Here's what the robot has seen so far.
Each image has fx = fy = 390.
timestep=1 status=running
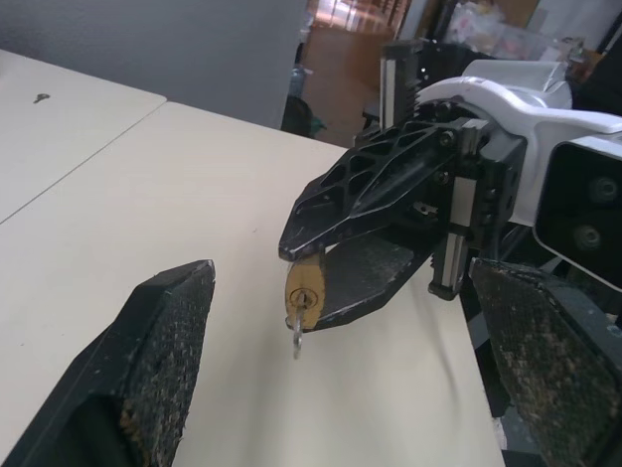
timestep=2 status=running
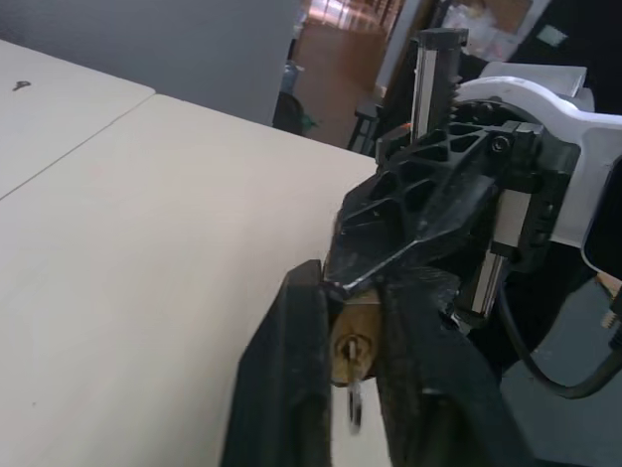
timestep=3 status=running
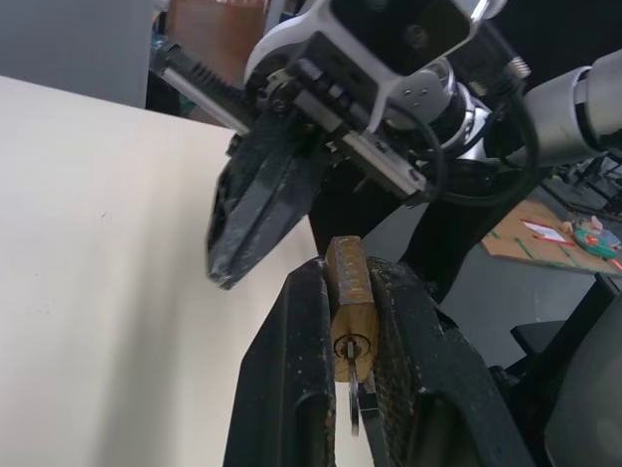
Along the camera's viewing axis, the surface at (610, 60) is 25.8 cm out.
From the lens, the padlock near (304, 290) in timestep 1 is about 11.1 cm away.
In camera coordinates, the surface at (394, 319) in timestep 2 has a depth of 7.0 cm.
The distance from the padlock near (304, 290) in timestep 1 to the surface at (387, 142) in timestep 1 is 5.8 cm.
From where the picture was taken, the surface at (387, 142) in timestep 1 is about 13.2 cm away.
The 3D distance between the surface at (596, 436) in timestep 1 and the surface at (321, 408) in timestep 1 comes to 20.3 cm.
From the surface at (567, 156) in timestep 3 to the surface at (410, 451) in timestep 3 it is 29.6 cm.
